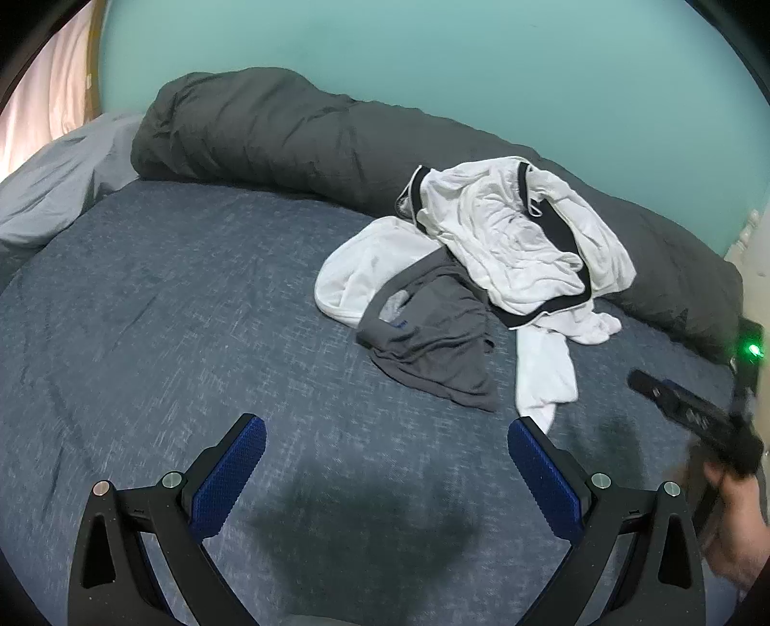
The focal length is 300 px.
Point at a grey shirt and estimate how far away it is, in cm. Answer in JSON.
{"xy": [433, 342], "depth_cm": 31.7}
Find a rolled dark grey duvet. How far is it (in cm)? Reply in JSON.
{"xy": [269, 130], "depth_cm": 40.6}
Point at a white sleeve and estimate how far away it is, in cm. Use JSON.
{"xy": [544, 380], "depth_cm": 32.8}
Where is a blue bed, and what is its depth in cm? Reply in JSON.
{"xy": [168, 298], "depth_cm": 29.3}
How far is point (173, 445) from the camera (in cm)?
19.3
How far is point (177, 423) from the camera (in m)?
0.206
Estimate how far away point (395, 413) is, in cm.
27.0
